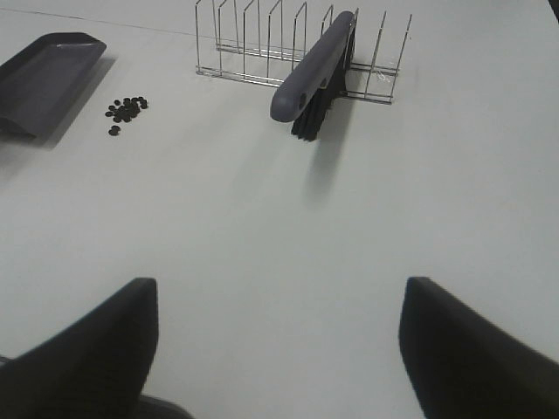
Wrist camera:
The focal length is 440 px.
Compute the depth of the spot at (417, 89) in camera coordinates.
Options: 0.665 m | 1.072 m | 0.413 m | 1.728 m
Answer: 0.665 m
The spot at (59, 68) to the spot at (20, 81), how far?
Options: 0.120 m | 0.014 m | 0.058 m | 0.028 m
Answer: 0.058 m
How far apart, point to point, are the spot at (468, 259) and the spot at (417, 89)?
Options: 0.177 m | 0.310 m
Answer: 0.310 m
